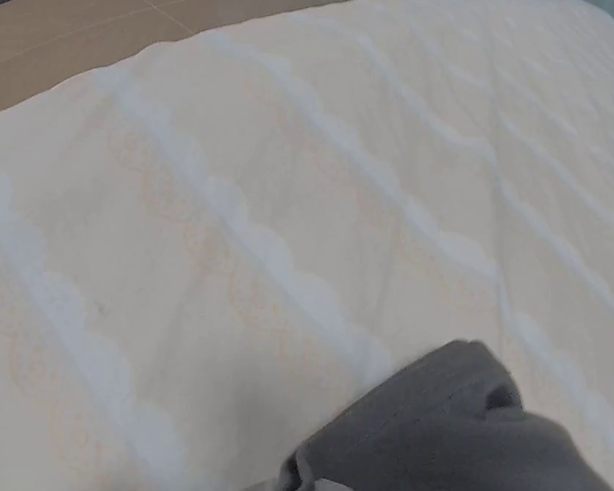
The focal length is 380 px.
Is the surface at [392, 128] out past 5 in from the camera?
Yep.

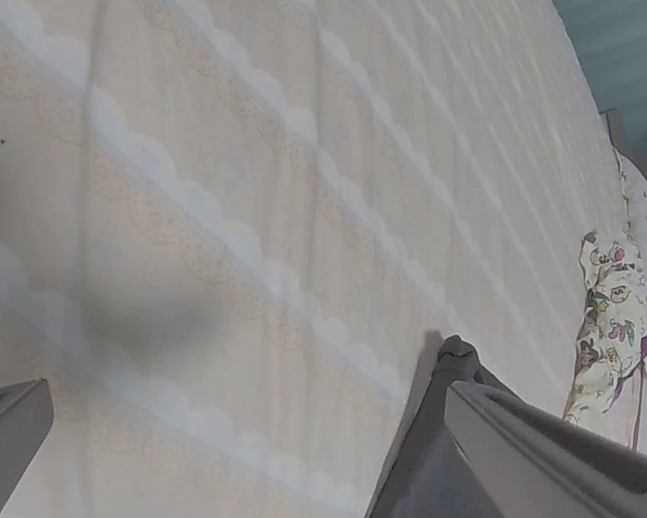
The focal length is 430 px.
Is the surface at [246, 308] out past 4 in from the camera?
Yep.

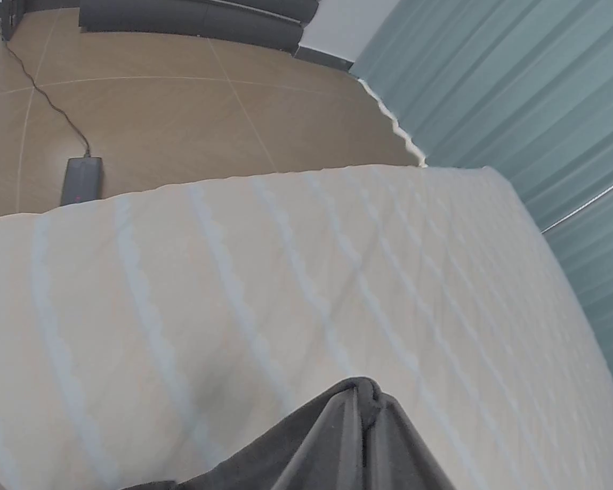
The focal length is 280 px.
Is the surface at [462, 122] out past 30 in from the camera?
Yep.

